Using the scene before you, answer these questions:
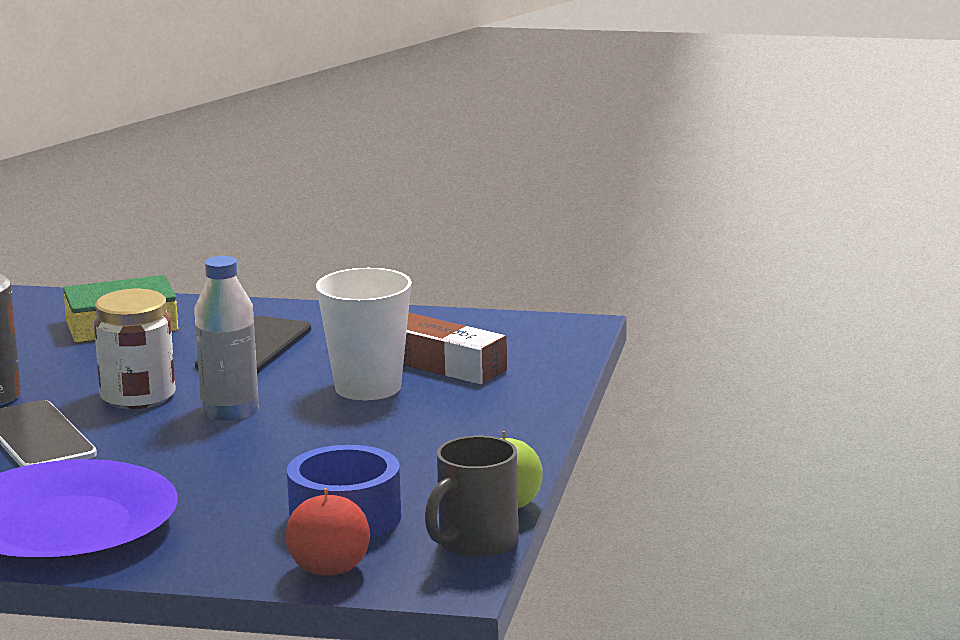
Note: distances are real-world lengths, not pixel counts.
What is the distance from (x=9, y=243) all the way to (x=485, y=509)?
10.570ft

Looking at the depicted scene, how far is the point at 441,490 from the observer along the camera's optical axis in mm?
2045

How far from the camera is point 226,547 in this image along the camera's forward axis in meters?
2.110

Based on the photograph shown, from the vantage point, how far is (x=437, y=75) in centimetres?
627.8

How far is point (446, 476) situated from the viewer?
206.9 centimetres

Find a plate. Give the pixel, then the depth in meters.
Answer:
[79, 506], 2.184 meters

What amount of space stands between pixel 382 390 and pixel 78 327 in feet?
1.182

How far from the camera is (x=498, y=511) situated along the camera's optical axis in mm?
2072

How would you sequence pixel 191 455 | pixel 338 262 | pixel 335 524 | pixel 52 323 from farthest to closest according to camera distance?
1. pixel 338 262
2. pixel 52 323
3. pixel 191 455
4. pixel 335 524

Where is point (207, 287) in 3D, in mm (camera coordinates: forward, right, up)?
(2339, -256, 31)

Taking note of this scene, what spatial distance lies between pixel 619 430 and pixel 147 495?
2028mm

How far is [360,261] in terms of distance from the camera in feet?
16.294

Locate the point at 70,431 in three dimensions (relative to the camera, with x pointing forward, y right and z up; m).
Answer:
(2.331, -0.384, -0.105)

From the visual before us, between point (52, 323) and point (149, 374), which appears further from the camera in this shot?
point (52, 323)

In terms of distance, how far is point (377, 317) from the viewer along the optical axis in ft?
7.765

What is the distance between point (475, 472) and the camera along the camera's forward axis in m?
2.054

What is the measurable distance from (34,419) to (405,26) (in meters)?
4.270

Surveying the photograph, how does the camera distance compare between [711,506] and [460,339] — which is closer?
[460,339]

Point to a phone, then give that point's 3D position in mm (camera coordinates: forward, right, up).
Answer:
[41, 434], at (2326, -410, -107)
